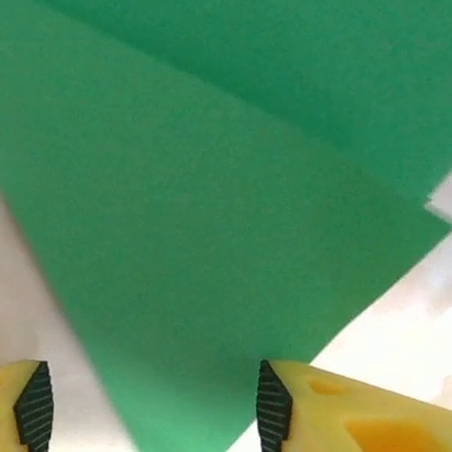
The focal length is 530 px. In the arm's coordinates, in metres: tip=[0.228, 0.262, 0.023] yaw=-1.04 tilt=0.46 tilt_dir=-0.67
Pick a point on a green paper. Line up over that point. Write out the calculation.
Green paper: pixel (208, 240)
Where the gripper would land: (120, 336)
Gap right in the picture ≈ 0.019 m
Gap up in the picture ≈ 0.018 m
Picture right, in the arm's axes = (cos(yaw), sin(yaw)) = (cos(-1.04), sin(-1.04)) = (0.506, -0.862)
Picture up, in the arm's axes = (-sin(yaw), cos(yaw)) = (0.862, 0.506)
Move = gap right × picture right + gap up × picture up = 0.019 × (0.506, -0.862) + 0.018 × (0.862, 0.506) = (0.025, -0.007) m
Target = tip + move = (0.228, 0.262) + (0.025, -0.007) = (0.253, 0.255) m
Length of the move = √(0.025² + (-0.007)²) = 0.026 m
Lined up before the move (within 0.02 m)? 0.026 ≥ 0.02, so no
